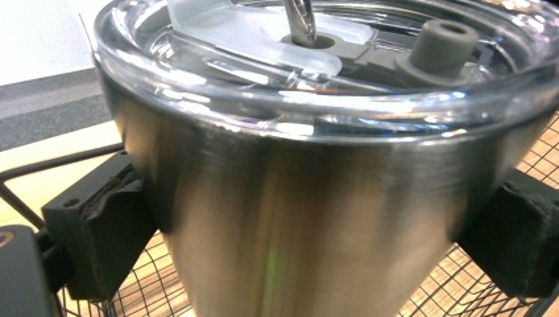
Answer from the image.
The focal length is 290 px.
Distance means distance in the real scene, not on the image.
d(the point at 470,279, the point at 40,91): 1.80 meters
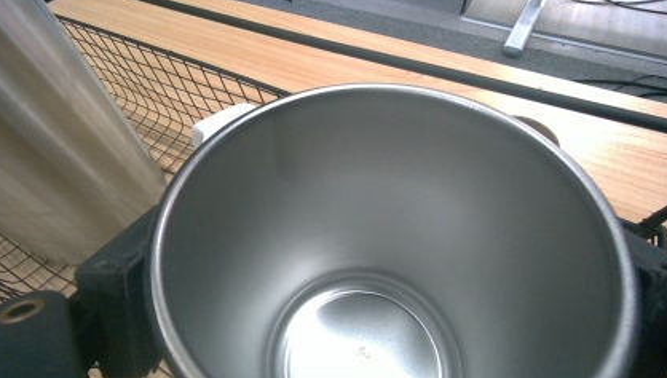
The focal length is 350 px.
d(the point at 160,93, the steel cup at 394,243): 0.28 meters
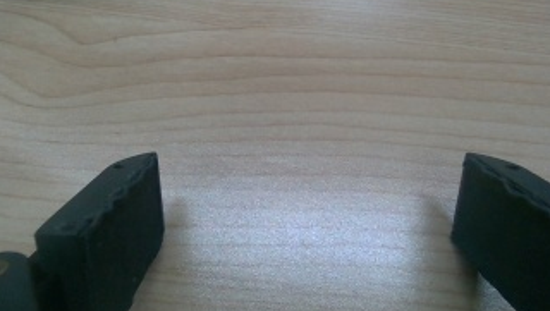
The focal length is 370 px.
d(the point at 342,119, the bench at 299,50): 0.03 meters
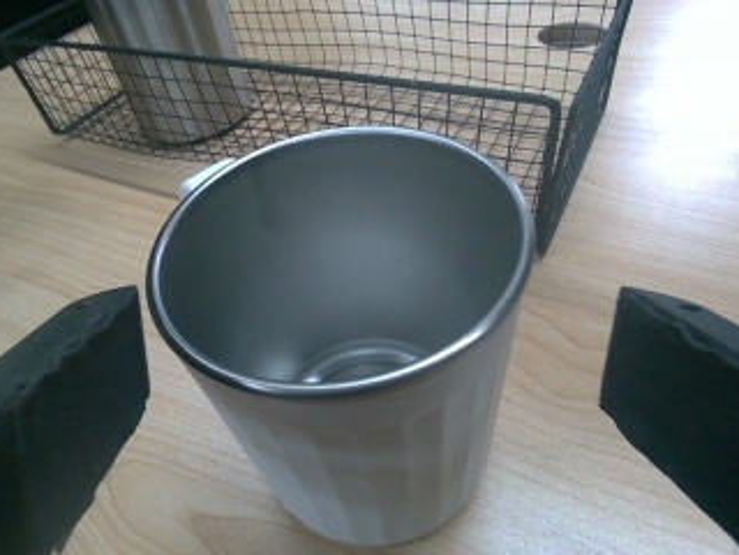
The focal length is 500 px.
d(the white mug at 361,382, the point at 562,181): 0.18 meters
